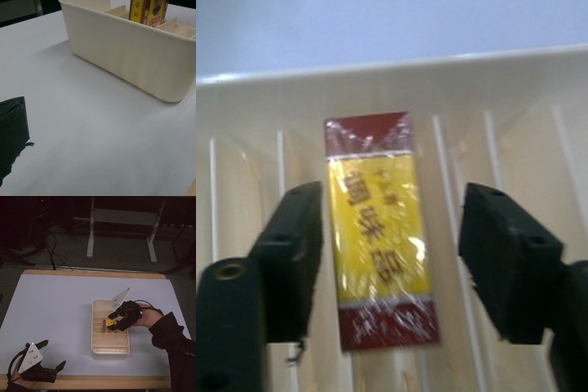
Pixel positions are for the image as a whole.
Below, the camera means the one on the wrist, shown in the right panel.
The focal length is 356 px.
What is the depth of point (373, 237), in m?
0.088
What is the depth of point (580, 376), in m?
0.062
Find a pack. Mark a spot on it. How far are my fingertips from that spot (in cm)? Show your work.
Where the fingertips would meet: at (385, 216), depth ≈ 11.2 cm
Pack: at (383, 227), depth ≈ 8.8 cm
Forward = object depth - fingertip depth = 8.8 - 11.2 = -2.4 cm
Right of the fingertips ≈ -0.2 cm
Down from the fingertips ≈ 0.1 cm
Straight-line distance = √(forward² + right² + down²) = √((-2.4)² + (-0.2)² + 0.1²) = 2.4 cm
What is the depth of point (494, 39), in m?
0.248
